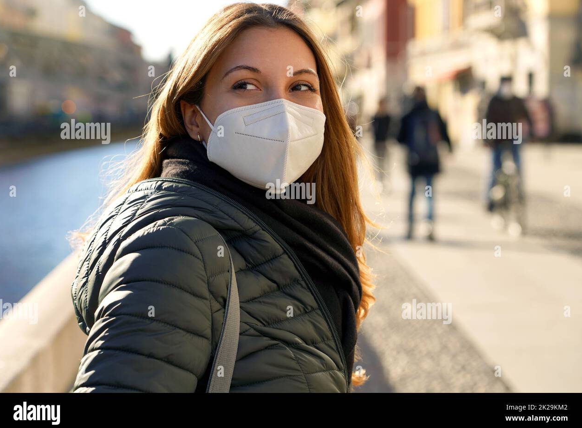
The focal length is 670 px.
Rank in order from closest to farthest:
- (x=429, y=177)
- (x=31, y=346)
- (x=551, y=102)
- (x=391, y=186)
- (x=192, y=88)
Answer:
(x=192, y=88) < (x=31, y=346) < (x=429, y=177) < (x=391, y=186) < (x=551, y=102)

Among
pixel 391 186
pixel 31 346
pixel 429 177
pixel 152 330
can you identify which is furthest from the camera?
pixel 391 186

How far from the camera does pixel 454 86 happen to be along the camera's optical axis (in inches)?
1247

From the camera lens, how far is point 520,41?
2433cm

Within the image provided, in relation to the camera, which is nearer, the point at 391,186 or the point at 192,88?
the point at 192,88

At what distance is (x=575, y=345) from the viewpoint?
14.6ft

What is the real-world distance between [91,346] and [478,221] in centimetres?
908

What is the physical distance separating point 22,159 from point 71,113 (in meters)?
27.8

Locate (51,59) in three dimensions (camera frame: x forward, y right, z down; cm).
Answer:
(3128, -1127, -724)

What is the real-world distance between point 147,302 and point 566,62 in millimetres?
23947

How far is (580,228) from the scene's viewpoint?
8.85 meters

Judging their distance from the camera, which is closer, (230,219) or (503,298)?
(230,219)

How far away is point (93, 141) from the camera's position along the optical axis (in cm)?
3268

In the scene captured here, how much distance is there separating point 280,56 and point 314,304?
633 mm

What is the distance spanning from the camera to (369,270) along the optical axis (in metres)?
2.12

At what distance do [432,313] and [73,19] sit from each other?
143 feet

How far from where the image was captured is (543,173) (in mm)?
15433

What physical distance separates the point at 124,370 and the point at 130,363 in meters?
0.01

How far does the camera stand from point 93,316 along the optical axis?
134cm

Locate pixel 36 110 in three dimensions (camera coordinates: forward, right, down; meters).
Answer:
(43.92, -16.79, -6.82)

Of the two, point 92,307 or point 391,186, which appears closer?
point 92,307

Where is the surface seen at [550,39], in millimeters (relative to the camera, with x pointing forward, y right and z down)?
(22375, 8706, -5861)

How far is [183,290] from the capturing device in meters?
1.19
